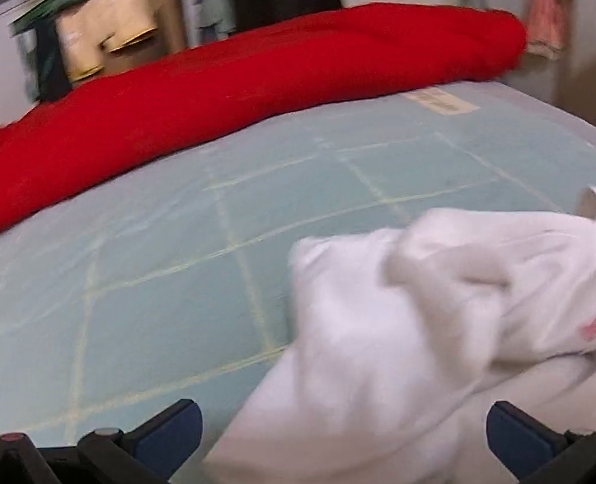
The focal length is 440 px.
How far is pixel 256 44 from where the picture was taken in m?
0.780

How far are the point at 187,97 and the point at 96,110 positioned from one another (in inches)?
6.23

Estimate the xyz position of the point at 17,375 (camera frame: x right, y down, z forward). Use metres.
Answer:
(-0.254, 0.106, 0.317)

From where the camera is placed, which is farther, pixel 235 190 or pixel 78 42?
pixel 78 42

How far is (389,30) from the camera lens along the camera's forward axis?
2.458 ft

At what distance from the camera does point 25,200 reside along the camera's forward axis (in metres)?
0.596

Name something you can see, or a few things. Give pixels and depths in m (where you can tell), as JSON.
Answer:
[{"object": "crumpled white garment", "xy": [409, 328]}, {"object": "red quilt", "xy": [209, 99], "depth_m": 0.658}, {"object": "pale blue mattress", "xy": [115, 269], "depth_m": 0.420}]

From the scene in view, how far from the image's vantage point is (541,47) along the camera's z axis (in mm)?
1681

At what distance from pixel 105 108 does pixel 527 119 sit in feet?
2.186

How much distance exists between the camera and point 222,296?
34.9 centimetres

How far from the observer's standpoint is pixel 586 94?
1.532 metres

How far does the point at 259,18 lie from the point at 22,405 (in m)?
1.412

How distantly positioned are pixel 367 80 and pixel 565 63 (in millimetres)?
1487

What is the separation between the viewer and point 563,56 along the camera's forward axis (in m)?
1.590

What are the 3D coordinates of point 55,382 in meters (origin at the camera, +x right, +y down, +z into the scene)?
(-0.200, 0.104, 0.302)

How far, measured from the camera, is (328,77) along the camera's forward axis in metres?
0.703

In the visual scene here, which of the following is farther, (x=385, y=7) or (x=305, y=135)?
(x=385, y=7)

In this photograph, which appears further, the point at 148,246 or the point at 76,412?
the point at 148,246
